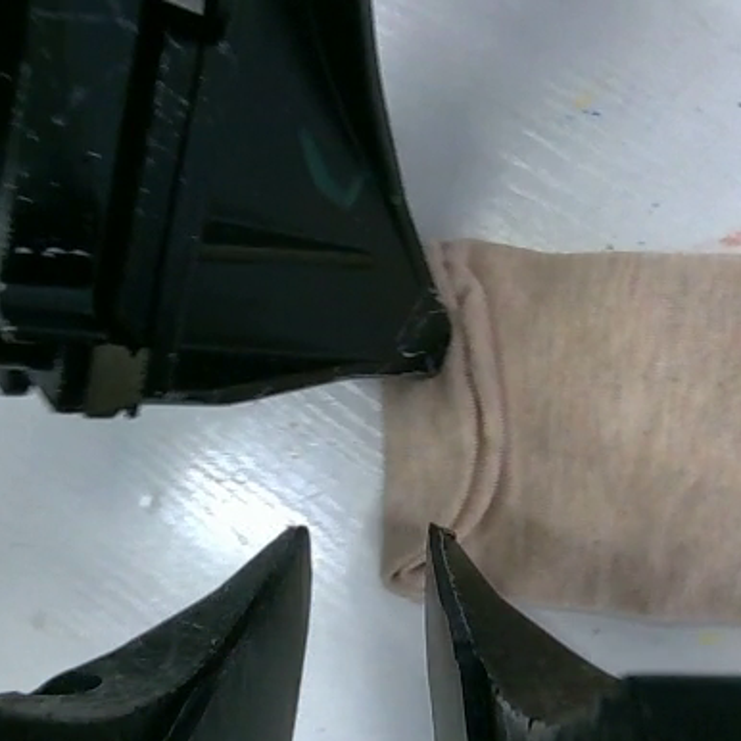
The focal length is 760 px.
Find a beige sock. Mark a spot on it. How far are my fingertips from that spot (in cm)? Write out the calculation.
Where the fingertips would meet: pixel (365, 550), depth: about 14.9 cm
Beige sock: pixel (724, 440), depth: about 17.0 cm
Forward = object depth - fingertip depth = 17.0 - 14.9 = 2.1 cm
Right of the fingertips: about 8.0 cm
Down from the fingertips: about -2.2 cm
Distance = sqrt(forward^2 + right^2 + down^2) = sqrt(2.1^2 + 8.0^2 + (-2.2)^2) = 8.6 cm
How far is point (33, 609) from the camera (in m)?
0.198
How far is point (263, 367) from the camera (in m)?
0.133
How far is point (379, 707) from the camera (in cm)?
18.3
